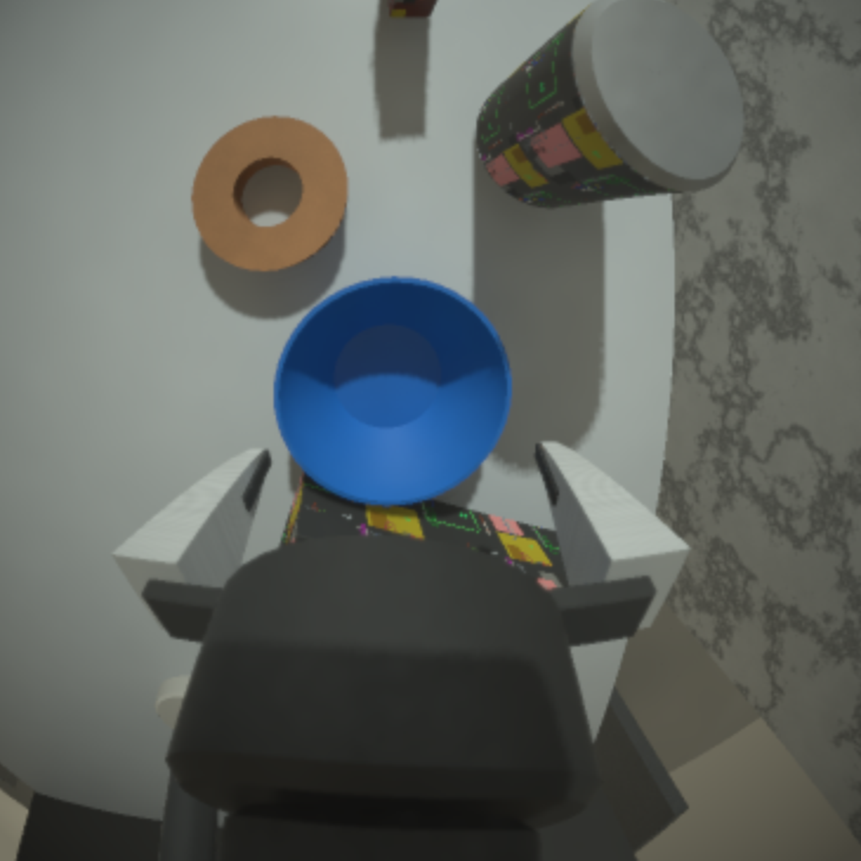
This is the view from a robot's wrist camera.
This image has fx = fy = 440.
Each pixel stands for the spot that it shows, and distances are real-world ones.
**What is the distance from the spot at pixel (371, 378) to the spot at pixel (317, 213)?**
3.4 in

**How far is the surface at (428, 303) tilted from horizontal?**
58°

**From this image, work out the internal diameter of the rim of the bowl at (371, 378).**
4.0 in

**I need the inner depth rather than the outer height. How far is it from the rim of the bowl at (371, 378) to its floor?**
1.4 in

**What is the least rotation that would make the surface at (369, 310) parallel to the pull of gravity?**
35°

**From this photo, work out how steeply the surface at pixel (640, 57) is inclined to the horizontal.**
0°

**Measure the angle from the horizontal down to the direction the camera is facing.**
65°

